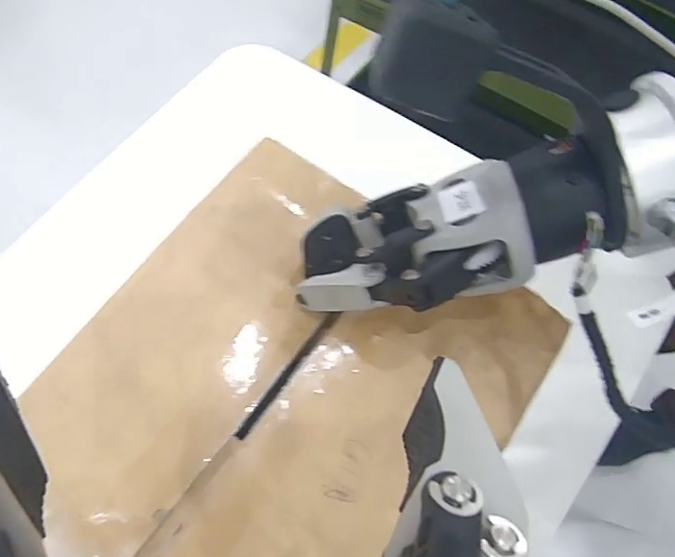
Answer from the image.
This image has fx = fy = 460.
- What distance is point <312, 4> from the camera at?
- I'd say 1.697 m.
- When you look at this picture and think about how far things are from the camera, which would you say is nearer, point <86, 39> or point <98, 176>?
- That would be point <98, 176>.
- Report the depth value at point <474, 523>.
- It's 0.081 m away.
- What distance is point <272, 36> from the camera at?
- It's about 1.606 m away.
- From this vantage point, how far off is point <101, 202>?
- 0.489 m or so.
- What's the range from the camera to point <355, 200>?
- Depth: 0.344 m.
- What's the spatial distance between point <101, 202> and point <272, 36>?
- 1.323 m
